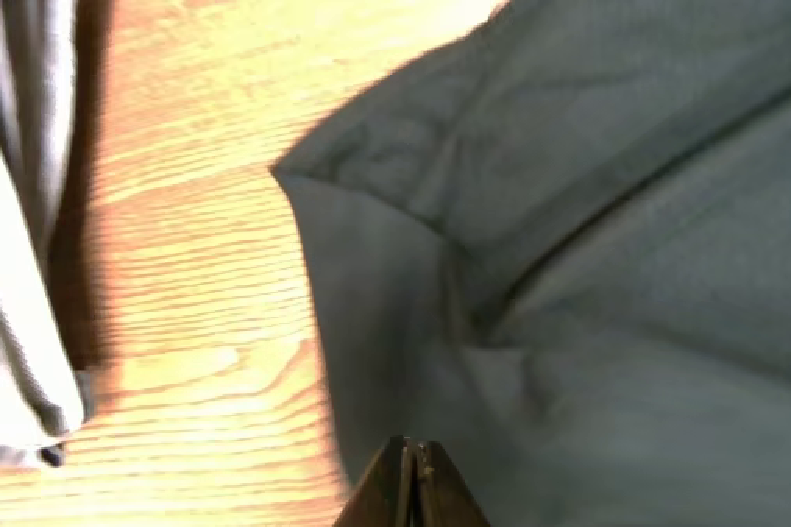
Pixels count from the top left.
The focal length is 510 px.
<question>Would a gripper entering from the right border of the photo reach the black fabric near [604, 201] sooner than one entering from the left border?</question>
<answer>yes</answer>
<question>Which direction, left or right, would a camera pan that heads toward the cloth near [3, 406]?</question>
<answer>left</answer>
